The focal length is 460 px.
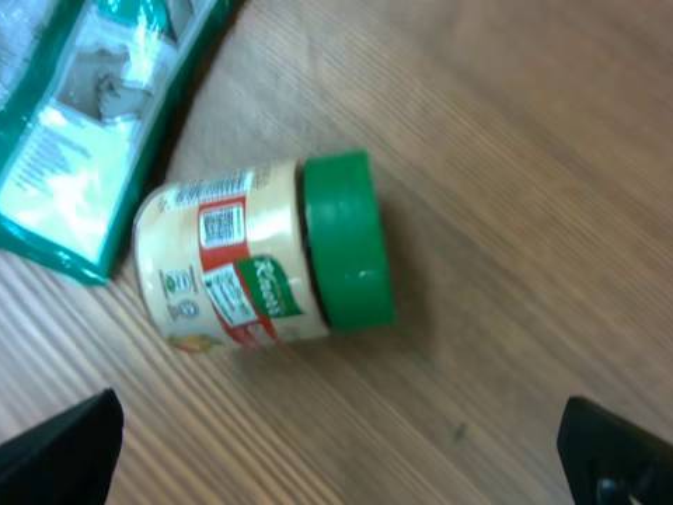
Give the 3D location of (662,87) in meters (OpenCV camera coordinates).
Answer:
(0.145, -0.073, 0.199)

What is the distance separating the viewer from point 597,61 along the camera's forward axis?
7.99 inches

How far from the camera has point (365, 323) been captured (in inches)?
6.46

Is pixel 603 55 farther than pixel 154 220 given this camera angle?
Yes

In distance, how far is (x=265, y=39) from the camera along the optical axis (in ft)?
0.732

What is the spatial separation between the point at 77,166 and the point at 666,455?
234mm

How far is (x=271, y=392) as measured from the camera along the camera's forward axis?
211mm

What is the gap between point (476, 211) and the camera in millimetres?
205

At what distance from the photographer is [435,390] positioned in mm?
202

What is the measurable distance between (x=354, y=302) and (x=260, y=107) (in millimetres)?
118

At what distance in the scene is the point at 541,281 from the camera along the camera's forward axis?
20.0 cm

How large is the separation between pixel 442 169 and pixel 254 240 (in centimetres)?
10.2

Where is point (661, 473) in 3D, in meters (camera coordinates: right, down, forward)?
(0.047, 0.032, 0.065)

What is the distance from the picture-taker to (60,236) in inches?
8.39

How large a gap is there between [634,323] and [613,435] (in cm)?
14.4

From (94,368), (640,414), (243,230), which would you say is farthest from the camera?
(94,368)
